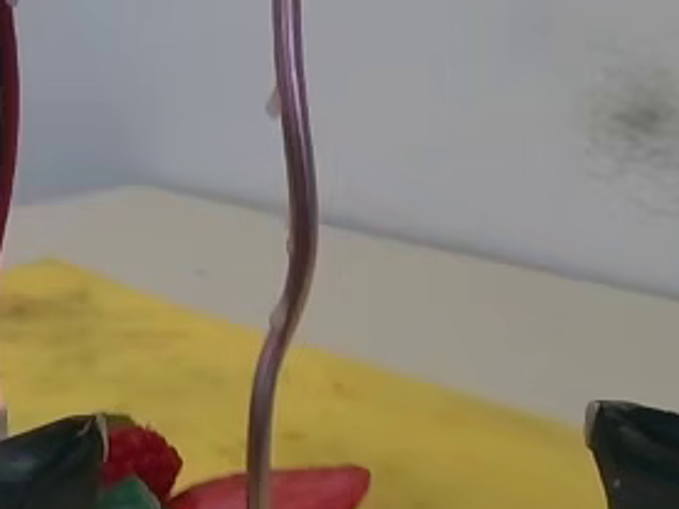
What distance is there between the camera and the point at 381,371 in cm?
47.9

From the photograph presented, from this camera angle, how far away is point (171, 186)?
96.4cm

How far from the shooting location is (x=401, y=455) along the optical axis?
38.6cm

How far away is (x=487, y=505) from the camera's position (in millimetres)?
350

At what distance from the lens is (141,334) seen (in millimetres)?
499
